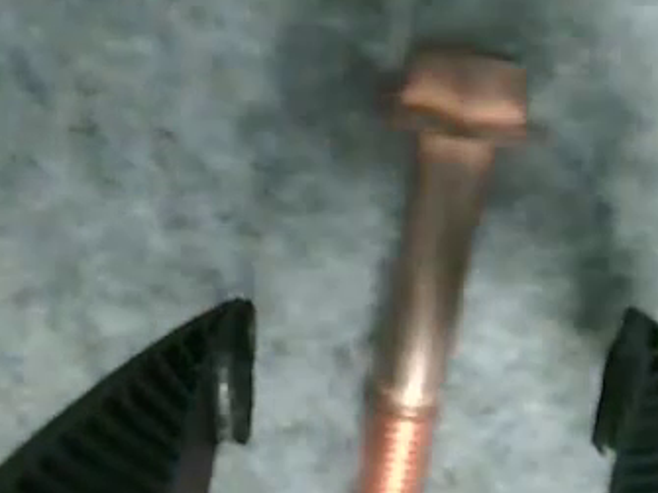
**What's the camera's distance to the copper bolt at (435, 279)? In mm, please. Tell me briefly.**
Looks like 119 mm.

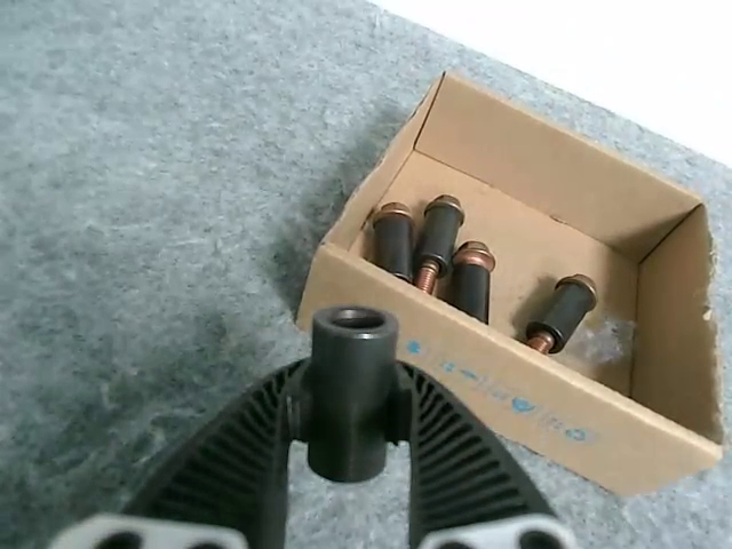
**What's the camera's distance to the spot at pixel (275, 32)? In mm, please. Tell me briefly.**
Looks like 340 mm.

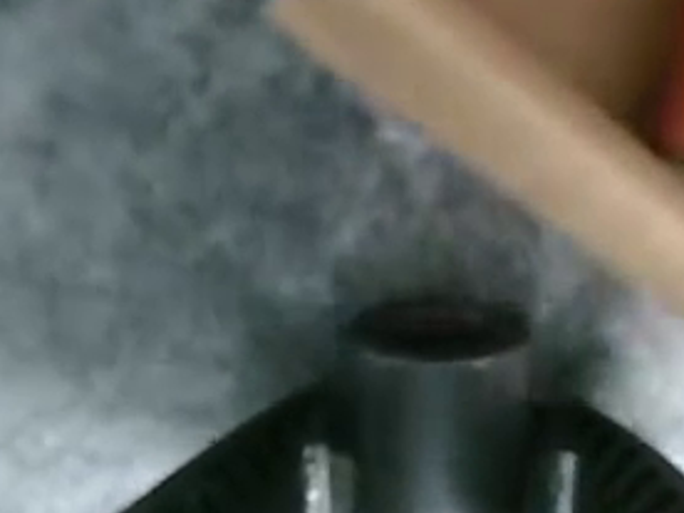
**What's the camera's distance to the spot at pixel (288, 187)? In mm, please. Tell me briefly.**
Looks like 104 mm.

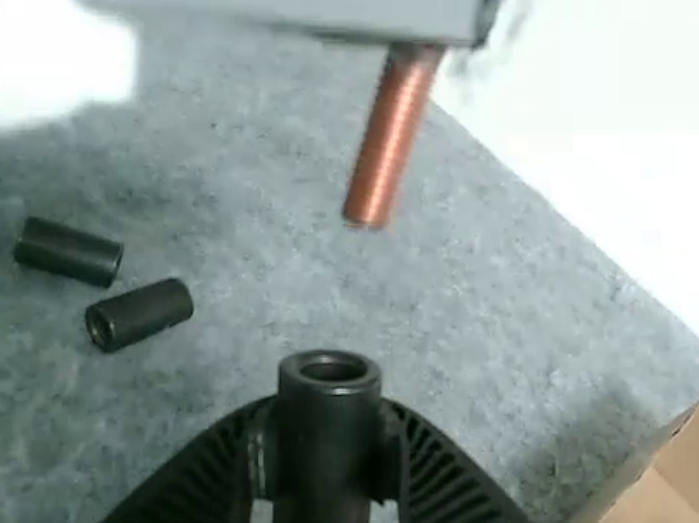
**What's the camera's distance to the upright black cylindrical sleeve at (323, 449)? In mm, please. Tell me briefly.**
Looks like 112 mm.

